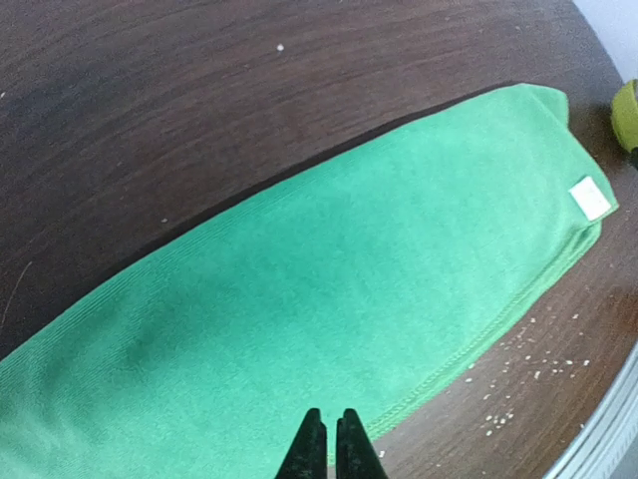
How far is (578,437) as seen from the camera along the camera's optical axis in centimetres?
23.3

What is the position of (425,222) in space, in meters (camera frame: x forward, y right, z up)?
(0.195, 0.059, 0.017)

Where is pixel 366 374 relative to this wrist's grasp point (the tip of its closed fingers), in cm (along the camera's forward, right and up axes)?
(8.3, 2.1, -1.6)

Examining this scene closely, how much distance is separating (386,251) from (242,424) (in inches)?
4.85

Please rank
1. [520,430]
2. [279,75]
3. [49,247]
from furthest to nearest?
[520,430], [279,75], [49,247]

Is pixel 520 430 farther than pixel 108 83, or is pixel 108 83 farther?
pixel 520 430

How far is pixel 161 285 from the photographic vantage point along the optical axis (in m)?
0.158

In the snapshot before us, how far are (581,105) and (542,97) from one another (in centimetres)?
9.7

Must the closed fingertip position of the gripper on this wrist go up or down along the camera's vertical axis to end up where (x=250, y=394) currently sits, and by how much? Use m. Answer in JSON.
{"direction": "down", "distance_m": 0.022}

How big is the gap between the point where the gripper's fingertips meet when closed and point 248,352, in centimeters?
8.0

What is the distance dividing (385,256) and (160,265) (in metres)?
0.122

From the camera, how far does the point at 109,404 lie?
5.67 inches

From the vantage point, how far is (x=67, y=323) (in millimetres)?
143

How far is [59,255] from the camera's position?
0.478ft

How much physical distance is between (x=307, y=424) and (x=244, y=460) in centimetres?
11.0

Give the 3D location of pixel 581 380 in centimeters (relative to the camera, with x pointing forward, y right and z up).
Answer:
(23.6, 23.9, -12.3)

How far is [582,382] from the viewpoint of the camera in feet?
0.777

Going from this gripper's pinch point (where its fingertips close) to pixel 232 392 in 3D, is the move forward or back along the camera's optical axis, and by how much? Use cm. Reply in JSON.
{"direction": "forward", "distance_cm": 6.4}

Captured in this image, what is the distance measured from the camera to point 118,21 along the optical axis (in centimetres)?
16.4

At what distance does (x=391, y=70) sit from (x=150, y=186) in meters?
0.175

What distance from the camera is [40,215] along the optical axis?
0.471ft

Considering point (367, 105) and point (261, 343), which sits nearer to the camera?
point (261, 343)

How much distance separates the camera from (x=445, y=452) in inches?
7.59

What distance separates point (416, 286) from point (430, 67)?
0.165 metres

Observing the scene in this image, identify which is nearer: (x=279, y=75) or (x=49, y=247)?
(x=49, y=247)

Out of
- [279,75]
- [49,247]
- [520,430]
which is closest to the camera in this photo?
[49,247]

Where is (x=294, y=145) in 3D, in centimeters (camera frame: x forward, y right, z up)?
(18.7, -1.9, 6.0)
